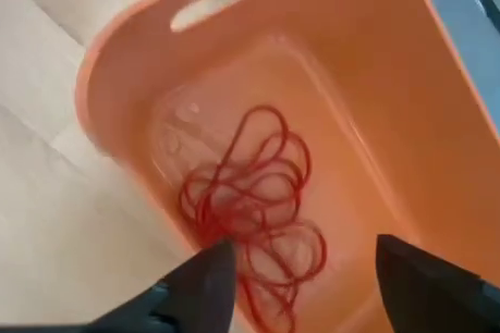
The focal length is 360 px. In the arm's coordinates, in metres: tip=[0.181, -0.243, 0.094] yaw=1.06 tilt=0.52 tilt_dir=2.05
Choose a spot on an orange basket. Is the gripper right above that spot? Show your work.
Orange basket: at (443, 186)
Going straight down, the gripper lands at: (233, 238)
Gap right in the picture ≈ 0.111 m
Gap up in the picture ≈ 0.030 m
Picture right, in the arm's axes = (cos(yaw), sin(yaw)) = (cos(1.06), sin(1.06)) = (0.489, 0.872)
Picture up, in the arm's axes = (-sin(yaw), cos(yaw)) = (-0.872, 0.489)
Move = gap right × picture right + gap up × picture up = 0.111 × (0.489, 0.872) + 0.030 × (-0.872, 0.489) = (0.028, 0.111) m
Goal = tip + move = (0.181, -0.243) + (0.028, 0.111) = (0.209, -0.132) m
Length of the move = √(0.028² + 0.111²) = 0.114 m
Lined up (within 0.02 m)? 0.114 ≥ 0.02, so no
